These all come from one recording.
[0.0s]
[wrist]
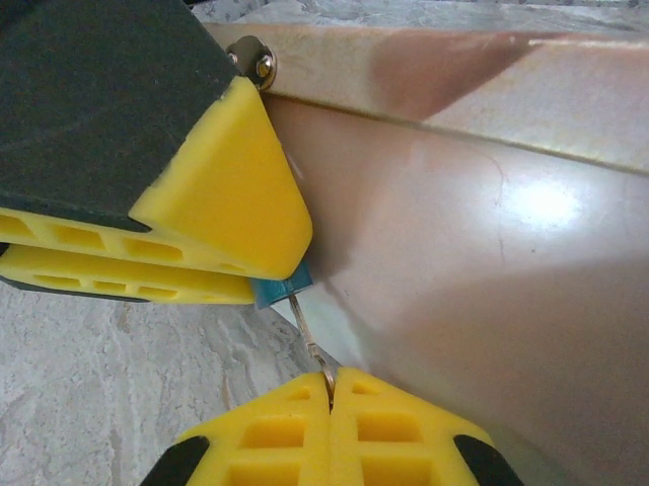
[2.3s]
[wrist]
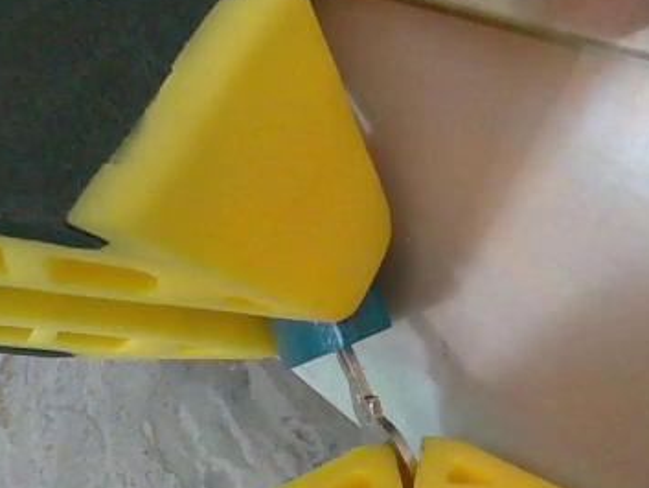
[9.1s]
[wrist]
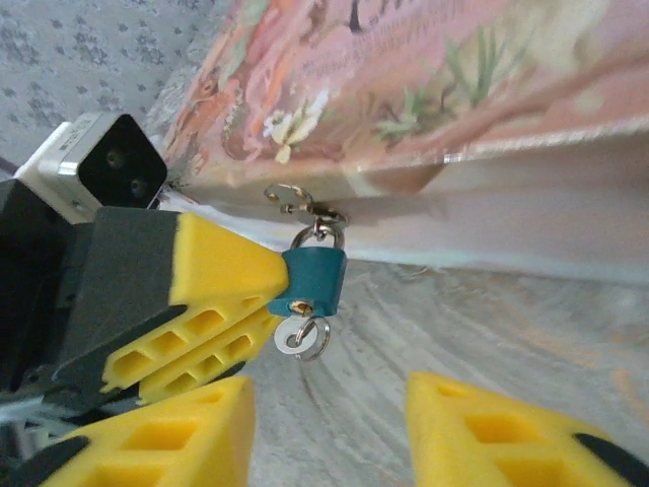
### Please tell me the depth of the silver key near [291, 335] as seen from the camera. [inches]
5.7 in

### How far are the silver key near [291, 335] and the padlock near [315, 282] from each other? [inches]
1.0 in

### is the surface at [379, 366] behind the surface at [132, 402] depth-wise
yes

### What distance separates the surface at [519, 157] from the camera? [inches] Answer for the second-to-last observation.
3.0 in

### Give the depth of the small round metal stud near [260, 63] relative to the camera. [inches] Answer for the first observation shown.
3.7 in

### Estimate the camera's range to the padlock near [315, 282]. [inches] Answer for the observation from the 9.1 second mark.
5.2 in

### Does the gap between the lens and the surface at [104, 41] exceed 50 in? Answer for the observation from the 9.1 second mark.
no

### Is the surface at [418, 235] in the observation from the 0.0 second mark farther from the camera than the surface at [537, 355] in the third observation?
no

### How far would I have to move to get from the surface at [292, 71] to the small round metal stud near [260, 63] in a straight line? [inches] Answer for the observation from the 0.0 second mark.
0.4 in

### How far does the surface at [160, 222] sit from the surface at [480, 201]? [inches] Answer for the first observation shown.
2.0 in

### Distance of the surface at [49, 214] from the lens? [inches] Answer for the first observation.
2.4 in

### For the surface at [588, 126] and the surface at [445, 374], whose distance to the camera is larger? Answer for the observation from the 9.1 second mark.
the surface at [445, 374]

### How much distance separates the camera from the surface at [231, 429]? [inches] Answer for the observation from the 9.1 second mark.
3.0 in

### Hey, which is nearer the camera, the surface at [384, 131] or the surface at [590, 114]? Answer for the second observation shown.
the surface at [590, 114]

